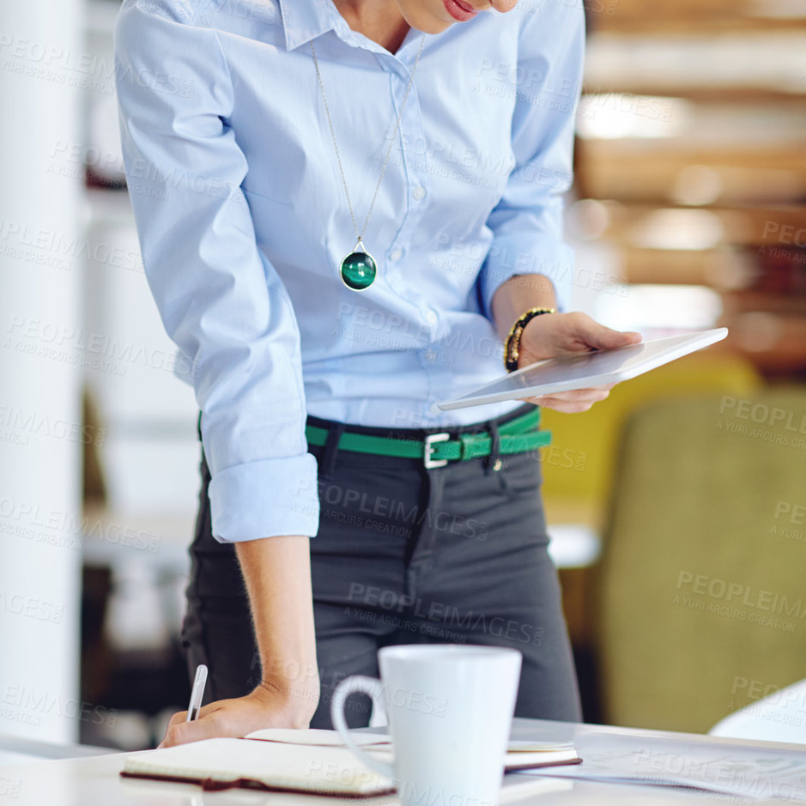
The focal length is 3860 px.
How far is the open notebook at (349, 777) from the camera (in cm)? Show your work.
Edge pixels: (123, 763), (580, 763)
Physical span ≈ 35.3 cm
Span in pixels = 580 − 123 = 457 px
Depth = focal length × physical span / span in pixels = 3860 × 35.3 / 457 = 298.2 cm
